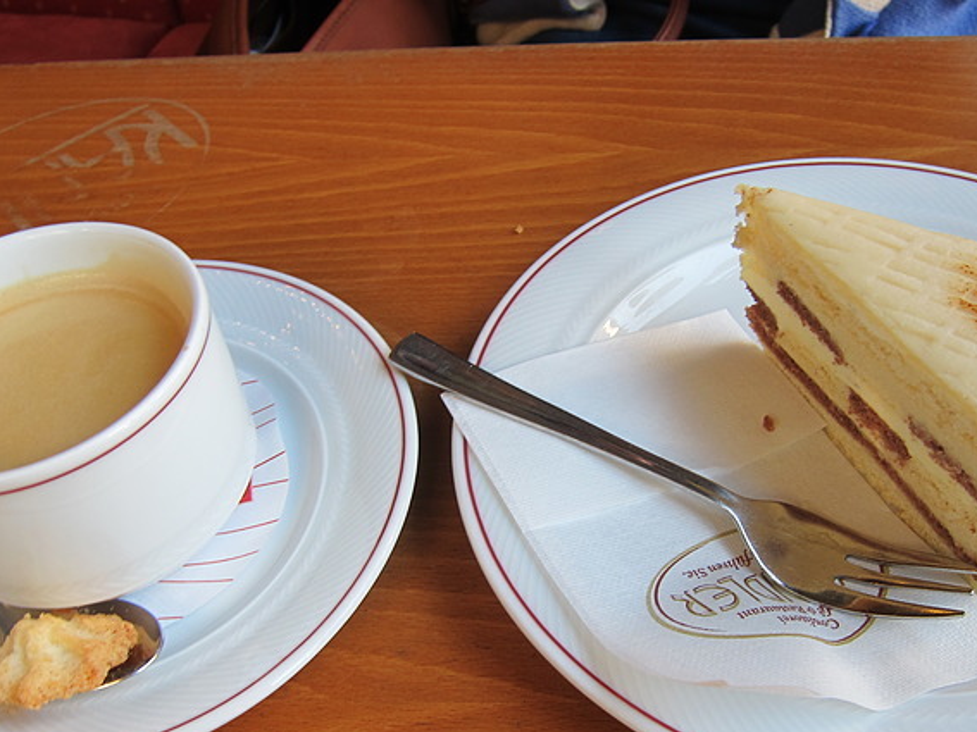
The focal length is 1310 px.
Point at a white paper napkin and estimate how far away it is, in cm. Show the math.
Position in the image: (684, 539)
Edge pixels: (504, 374), (948, 684)
Size in the image = √((948 − 504)² + (684 − 374)²) = 542 px
Actual size ≈ 11.9 cm
Depth = focal length × actual size ÷ size in the image = 1310 × 11.9 ÷ 542 = 28.8 cm
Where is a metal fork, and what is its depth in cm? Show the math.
Position in the image: (762, 521)
Edge pixels: (395, 350), (958, 614)
Size in the image = √((958 − 395)² + (614 − 350)²) = 622 px
Actual size ≈ 13.6 cm
Depth = focal length × actual size ÷ size in the image = 1310 × 13.6 ÷ 622 = 28.6 cm
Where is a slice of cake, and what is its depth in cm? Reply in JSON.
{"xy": [964, 379], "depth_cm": 28.0}
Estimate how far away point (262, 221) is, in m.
0.38
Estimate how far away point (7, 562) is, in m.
0.25
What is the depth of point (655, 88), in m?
0.41
